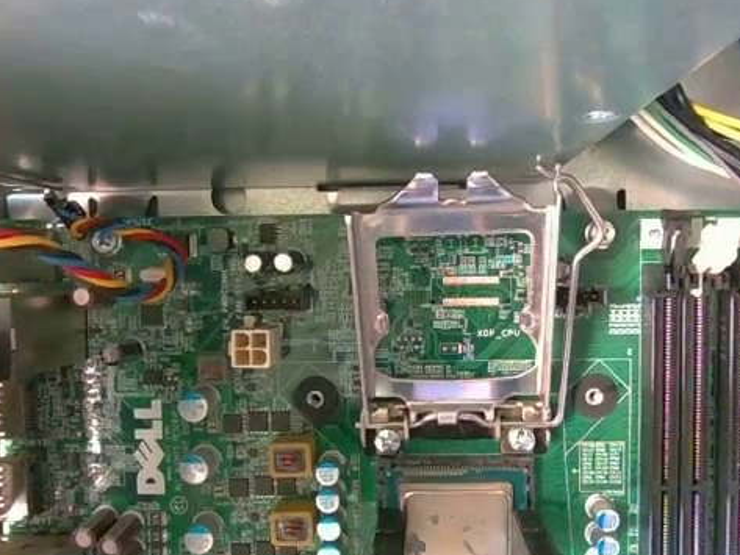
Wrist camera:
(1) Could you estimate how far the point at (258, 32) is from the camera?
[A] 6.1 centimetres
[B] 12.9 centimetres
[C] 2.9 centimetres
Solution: [A]
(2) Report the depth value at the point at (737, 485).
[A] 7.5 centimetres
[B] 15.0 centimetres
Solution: [B]
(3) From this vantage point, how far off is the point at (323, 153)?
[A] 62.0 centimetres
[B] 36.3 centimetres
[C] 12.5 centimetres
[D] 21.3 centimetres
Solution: [C]
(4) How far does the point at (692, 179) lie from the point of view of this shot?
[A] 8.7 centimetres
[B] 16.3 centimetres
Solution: [B]
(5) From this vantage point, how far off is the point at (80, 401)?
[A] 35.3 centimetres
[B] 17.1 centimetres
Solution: [B]
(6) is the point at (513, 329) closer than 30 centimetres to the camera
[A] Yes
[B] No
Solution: [A]
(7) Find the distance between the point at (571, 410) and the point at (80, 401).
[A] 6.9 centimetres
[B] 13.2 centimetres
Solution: [B]
